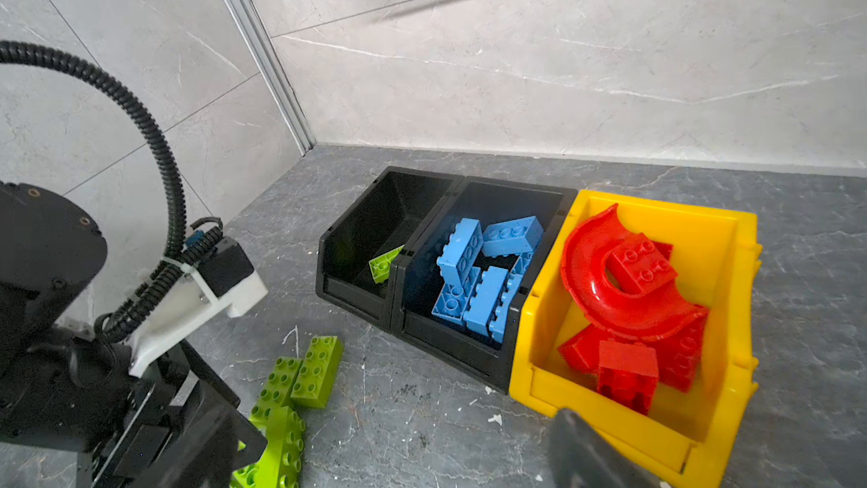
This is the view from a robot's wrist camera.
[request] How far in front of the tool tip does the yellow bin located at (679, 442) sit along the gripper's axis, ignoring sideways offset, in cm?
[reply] 6.6 cm
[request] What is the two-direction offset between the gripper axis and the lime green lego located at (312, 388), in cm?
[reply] 7.5 cm left, then 20.0 cm down
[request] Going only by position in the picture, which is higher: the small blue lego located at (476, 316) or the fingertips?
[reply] the small blue lego located at (476, 316)
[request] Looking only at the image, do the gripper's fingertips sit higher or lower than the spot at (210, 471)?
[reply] higher
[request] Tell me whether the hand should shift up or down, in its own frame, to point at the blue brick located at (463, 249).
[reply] down
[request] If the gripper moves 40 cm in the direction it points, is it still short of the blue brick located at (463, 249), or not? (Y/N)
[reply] N
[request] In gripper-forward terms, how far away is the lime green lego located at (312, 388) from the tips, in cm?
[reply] 17.5 cm
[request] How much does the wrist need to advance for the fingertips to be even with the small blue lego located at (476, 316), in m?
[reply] 0.187 m
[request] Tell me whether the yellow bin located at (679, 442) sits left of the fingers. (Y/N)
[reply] N
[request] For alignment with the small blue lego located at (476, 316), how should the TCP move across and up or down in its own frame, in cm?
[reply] 7.9 cm right, then 12.9 cm down
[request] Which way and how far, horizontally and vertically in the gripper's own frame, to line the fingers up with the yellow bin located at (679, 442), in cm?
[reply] 17.1 cm right, then 11.4 cm down
